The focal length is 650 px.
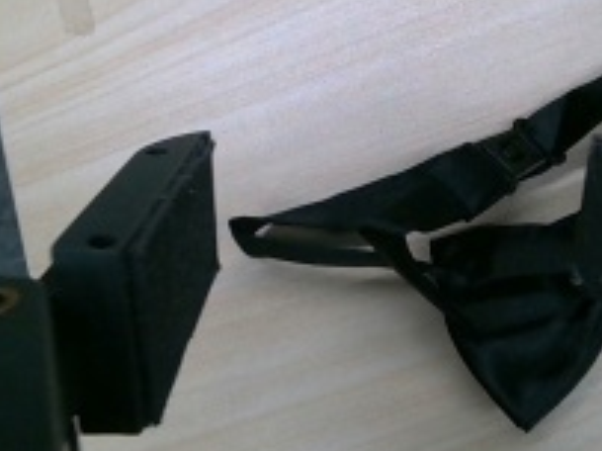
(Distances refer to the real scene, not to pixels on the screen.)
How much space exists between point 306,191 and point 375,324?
0.041 metres

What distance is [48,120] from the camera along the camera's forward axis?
0.200 meters

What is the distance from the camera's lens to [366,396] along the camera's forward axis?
170mm

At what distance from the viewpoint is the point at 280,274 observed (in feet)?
0.584

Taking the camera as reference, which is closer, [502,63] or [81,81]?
[502,63]

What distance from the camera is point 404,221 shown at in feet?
0.528

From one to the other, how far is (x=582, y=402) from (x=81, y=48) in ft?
0.569

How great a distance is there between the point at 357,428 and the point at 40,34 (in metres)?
0.151

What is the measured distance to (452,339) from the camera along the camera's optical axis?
154 mm

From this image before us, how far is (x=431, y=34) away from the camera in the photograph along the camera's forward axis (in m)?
0.176

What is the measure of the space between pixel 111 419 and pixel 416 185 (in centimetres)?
9.8

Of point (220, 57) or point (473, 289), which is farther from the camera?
point (220, 57)

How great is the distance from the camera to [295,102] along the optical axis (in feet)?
0.600

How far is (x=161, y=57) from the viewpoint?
7.61 inches

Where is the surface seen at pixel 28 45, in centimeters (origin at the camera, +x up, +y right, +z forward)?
(5.6, -8.4, 20.4)

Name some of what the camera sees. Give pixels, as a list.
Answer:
- bow tie (517, 301)

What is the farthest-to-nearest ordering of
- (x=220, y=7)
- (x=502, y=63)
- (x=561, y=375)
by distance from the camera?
(x=220, y=7)
(x=502, y=63)
(x=561, y=375)

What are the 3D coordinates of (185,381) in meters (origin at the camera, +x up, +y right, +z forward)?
(-0.042, -0.031, 0.181)
